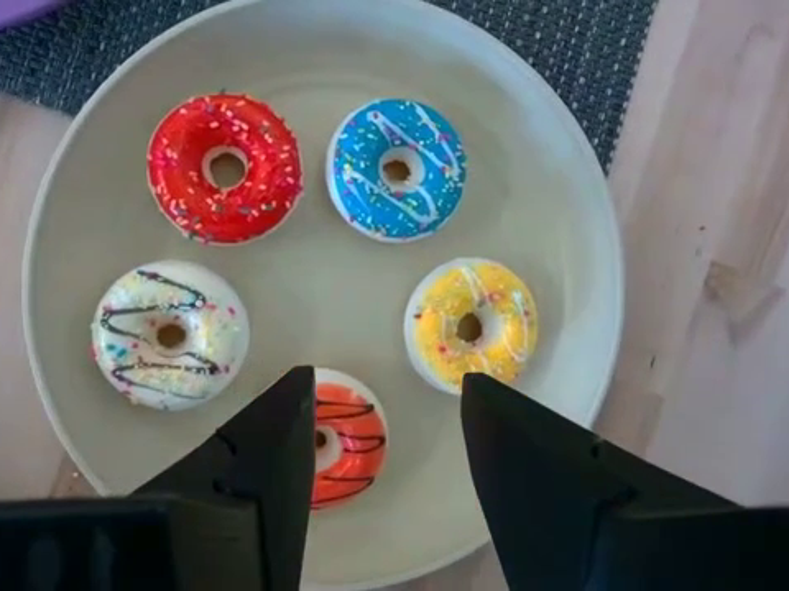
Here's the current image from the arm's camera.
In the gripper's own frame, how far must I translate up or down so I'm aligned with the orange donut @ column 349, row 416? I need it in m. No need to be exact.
It's 0.04m down.
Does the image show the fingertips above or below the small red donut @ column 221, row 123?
In the image, the fingertips are below the small red donut @ column 221, row 123.
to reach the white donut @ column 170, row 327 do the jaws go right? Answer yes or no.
No
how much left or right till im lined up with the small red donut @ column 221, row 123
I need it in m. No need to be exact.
Looks like 0.05m to the left.
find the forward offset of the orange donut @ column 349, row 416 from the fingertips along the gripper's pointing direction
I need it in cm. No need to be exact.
About 6cm.
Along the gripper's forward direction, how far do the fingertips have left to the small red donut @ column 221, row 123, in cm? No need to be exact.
Around 8cm to go.
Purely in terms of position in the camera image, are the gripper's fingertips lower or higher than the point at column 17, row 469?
In the camera image, the gripper's fingertips appear higher than the point at column 17, row 469.
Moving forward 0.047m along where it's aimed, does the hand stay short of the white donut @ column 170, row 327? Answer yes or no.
Yes
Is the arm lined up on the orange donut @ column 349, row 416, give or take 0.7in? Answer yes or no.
No
